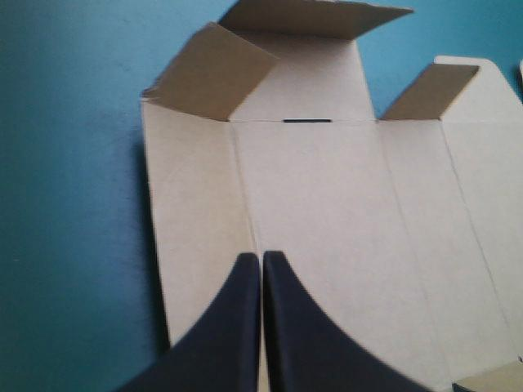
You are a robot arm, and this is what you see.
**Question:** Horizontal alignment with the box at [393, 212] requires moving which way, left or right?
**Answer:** right

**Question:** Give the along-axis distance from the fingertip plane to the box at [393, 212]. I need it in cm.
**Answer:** approximately 28.9 centimetres

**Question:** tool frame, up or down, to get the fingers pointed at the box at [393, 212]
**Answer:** down

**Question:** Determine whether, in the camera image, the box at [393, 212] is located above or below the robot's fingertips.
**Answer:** above

